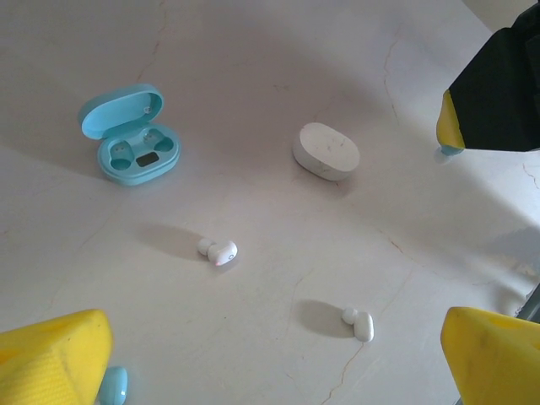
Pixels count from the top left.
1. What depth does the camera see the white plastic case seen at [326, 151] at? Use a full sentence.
The estimated depth of the white plastic case seen at [326, 151] from the camera is 11.2 inches.
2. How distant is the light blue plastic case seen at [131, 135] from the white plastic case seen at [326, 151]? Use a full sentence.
The direct distance between the white plastic case seen at [326, 151] and the light blue plastic case seen at [131, 135] works out to 6.1 inches.
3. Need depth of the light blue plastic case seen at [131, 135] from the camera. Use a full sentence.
The light blue plastic case seen at [131, 135] sits 9.6 inches from the camera.
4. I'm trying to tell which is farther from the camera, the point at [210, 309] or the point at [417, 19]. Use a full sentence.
Of the pair the point at [210, 309] and the point at [417, 19], the one farther out is the point at [417, 19].
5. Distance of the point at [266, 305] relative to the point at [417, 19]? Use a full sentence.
The Euclidean distance from the point at [417, 19] to the point at [266, 305] measures 18.1 inches.
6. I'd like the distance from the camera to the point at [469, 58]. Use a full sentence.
The distance between the lens and the point at [469, 58] is 18.5 inches.
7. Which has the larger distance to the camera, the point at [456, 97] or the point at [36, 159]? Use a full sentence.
Between the point at [456, 97] and the point at [36, 159], the object deeper in the scene is the point at [36, 159].
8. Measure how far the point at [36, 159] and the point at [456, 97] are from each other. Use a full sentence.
Taking depth into account, the point at [36, 159] and the point at [456, 97] are 10.8 inches apart.
